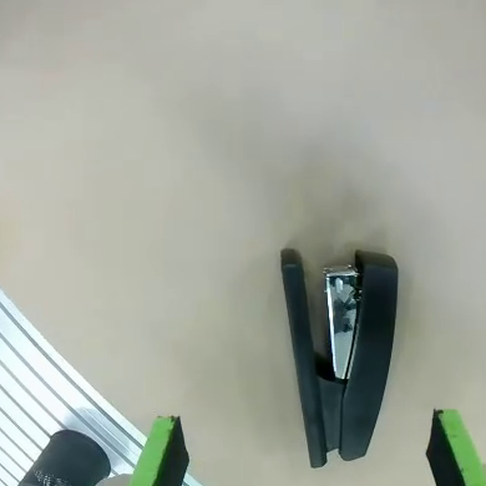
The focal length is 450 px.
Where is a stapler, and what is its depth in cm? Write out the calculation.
Position in the image: (342, 385)
Edge pixels: (294, 358), (390, 358)
Apparent size = 390 - 294 = 96 px
True size ≈ 4.8 cm
Distance from the camera = focal length * true size / apparent size = 450 * 4.8 / 96 = 22.5 cm
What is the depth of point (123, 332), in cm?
25.1
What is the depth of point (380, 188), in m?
0.216
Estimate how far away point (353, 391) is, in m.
0.226
